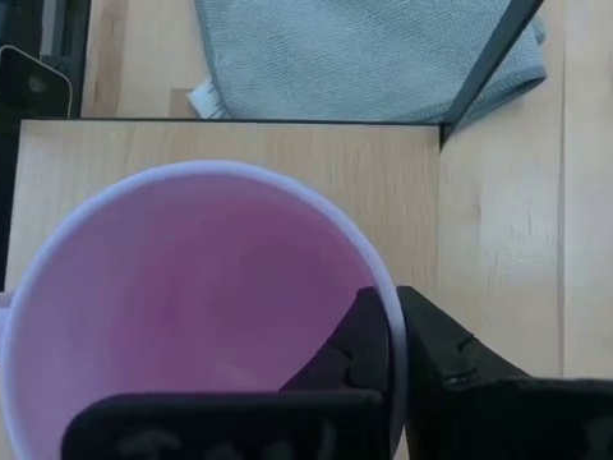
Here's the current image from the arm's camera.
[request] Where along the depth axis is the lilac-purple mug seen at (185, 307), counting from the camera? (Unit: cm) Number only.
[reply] 13.6
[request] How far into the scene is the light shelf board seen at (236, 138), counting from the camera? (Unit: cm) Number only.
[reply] 18.9
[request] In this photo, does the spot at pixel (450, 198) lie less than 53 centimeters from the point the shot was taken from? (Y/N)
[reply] Y
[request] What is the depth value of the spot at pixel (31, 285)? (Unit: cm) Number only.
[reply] 9.5
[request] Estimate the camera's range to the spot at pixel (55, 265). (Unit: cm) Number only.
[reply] 9.9
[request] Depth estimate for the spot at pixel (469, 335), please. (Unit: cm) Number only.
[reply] 7.3
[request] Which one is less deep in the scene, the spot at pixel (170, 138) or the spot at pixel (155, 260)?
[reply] spot at pixel (155, 260)
